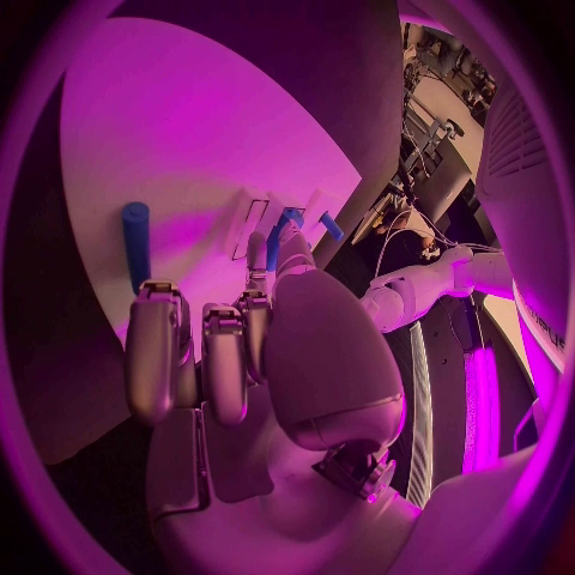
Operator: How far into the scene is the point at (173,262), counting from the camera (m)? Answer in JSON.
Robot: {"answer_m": 0.105}
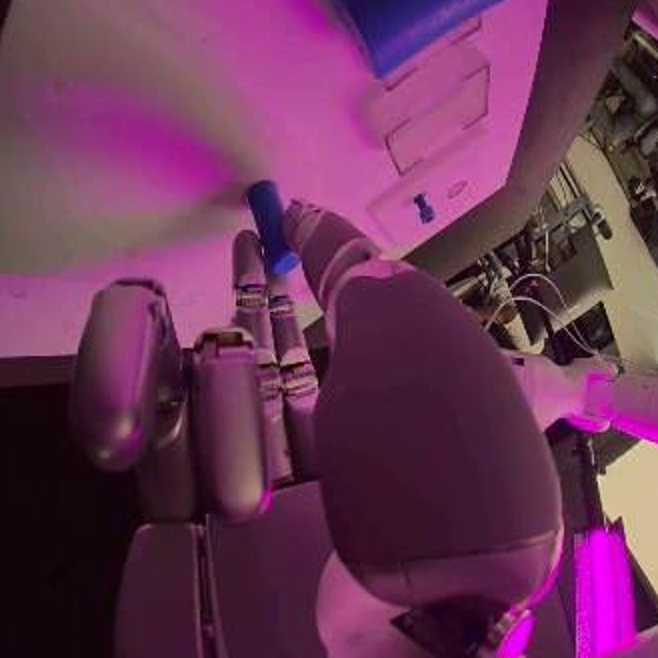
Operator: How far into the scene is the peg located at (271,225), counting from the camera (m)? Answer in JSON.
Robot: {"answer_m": 0.122}
